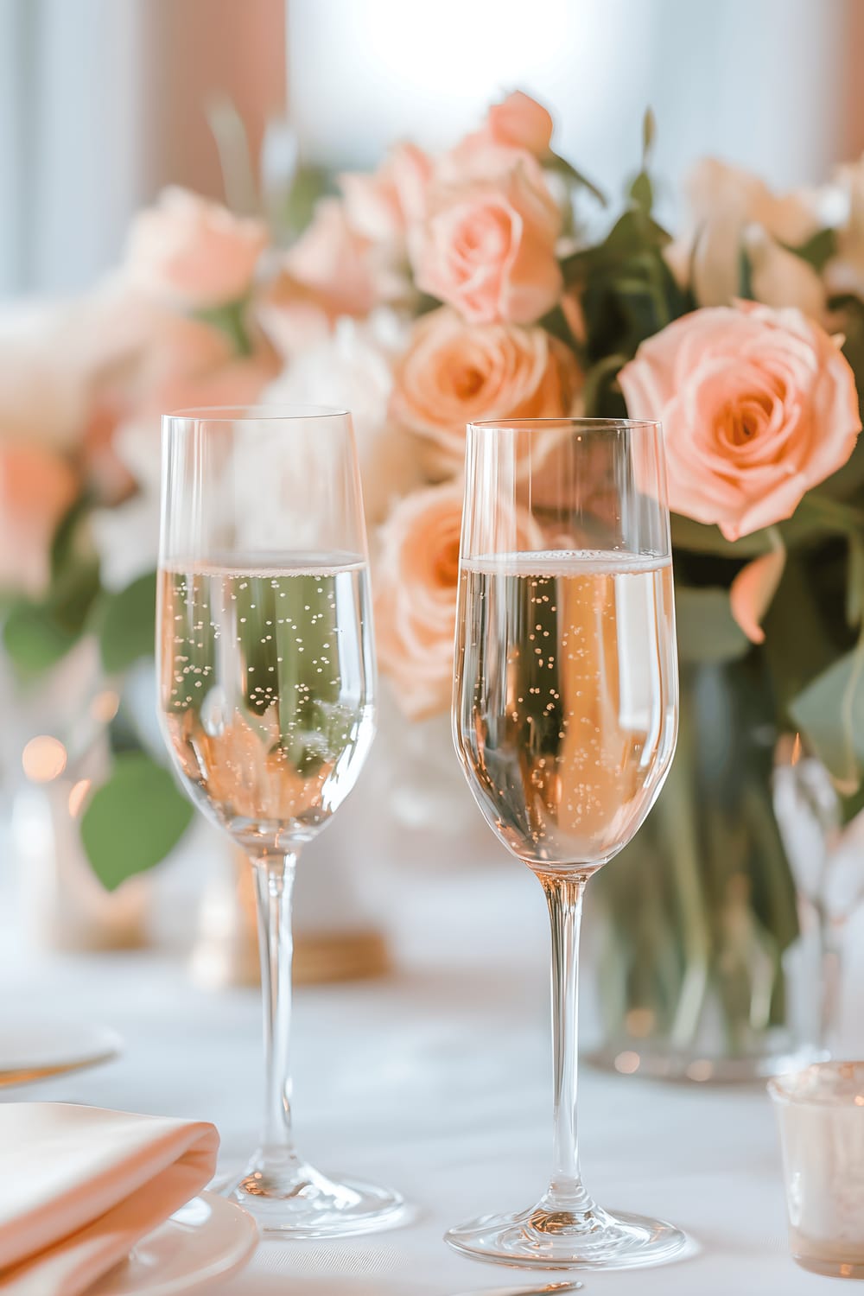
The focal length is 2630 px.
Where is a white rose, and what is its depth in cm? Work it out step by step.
Position in the image: (363, 396)
Edges: (337, 323), (391, 502)
Size in the image = sqrt((391 - 337)^2 + (502 - 323)^2) = 187 px
True size: about 6.1 cm
Distance from the camera = focal length * true size / size in the image = 2630 * 6.1 / 187 = 85.8 cm
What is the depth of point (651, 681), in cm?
69.7
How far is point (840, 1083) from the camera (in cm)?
71.3
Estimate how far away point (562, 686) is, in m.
0.69
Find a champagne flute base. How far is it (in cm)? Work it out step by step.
Position in the image: (568, 1239)
Edges: (444, 1236), (685, 1242)
Size in the image = sqrt((685 - 444)^2 + (1242 - 1236)^2) = 241 px
True size: about 6.5 cm
Distance from the camera = focal length * true size / size in the image = 2630 * 6.5 / 241 = 70.9 cm
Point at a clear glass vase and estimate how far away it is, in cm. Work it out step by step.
Position in the image: (719, 901)
Edges: (695, 1080), (754, 656)
Size in the image = sqrt((754 - 695)^2 + (1080 - 656)^2) = 428 px
True size: about 14.1 cm
Distance from the camera = focal length * true size / size in the image = 2630 * 14.1 / 428 = 86.6 cm
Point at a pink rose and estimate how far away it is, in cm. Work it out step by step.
Position in the image: (419, 596)
Edges: (414, 718), (424, 490)
Size in the image = sqrt((424 - 414)^2 + (718 - 490)^2) = 228 px
True size: about 7.2 cm
Distance from the camera = focal length * true size / size in the image = 2630 * 7.2 / 228 = 83.1 cm
